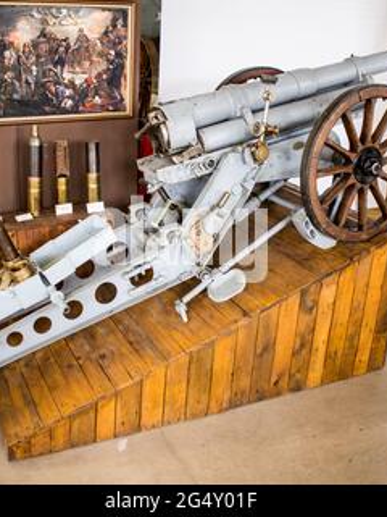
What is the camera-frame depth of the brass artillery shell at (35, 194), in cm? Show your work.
Opposite edges: (34, 176), (34, 216)
Actual size parallel to the image plane ≈ 21.5 cm
Size in pixels = 216 - 176 = 40 px
Focal length ≈ 660 px
Depth = focal length * actual size / size in pixels = 660 * 21.5 / 40 = 354.8 cm
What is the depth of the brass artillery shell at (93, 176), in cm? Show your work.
Opposite edges: (92, 141), (93, 203)
Actual size parallel to the image plane ≈ 34.0 cm
Size in pixels = sqrt((93 - 92)^2 + (203 - 141)^2) = 62 px
Depth = focal length * actual size / size in pixels = 660 * 34.0 / 62 = 361.9 cm
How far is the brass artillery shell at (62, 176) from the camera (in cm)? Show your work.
Opposite edges: (62, 140), (62, 204)
Actual size parallel to the image plane ≈ 35.5 cm
Size in pixels = 204 - 140 = 64 px
Depth = focal length * actual size / size in pixels = 660 * 35.5 / 64 = 366.1 cm
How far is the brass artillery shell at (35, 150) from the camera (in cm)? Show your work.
Opposite edges: (35, 124), (35, 177)
Actual size parallel to the image plane ≈ 27.6 cm
Size in pixels = 177 - 124 = 53 px
Depth = focal length * actual size / size in pixels = 660 * 27.6 / 53 = 343.7 cm
